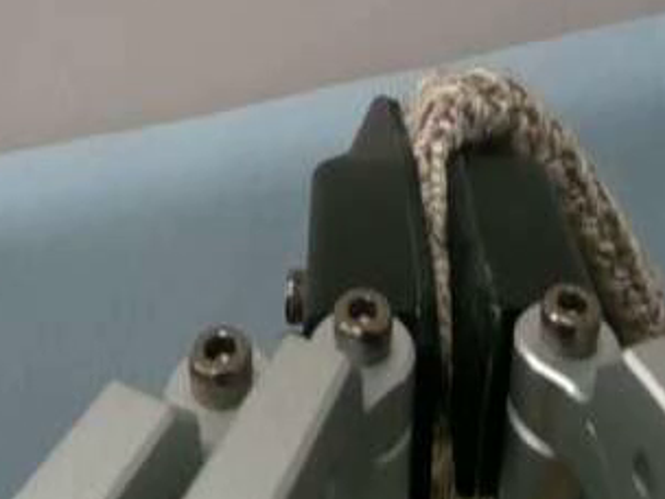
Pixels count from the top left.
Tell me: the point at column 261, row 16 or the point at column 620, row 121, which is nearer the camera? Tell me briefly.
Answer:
Should be the point at column 620, row 121.
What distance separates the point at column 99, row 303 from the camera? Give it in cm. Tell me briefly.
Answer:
The depth is 62.2 cm.
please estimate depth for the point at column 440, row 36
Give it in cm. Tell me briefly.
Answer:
It's about 65.9 cm away.
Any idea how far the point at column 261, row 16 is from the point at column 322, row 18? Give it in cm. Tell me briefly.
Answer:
Estimated: 5.9 cm.
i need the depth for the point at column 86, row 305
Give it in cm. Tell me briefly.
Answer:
Estimated at 62.4 cm.
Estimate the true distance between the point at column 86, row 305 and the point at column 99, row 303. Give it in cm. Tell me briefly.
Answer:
I get 1.2 cm.
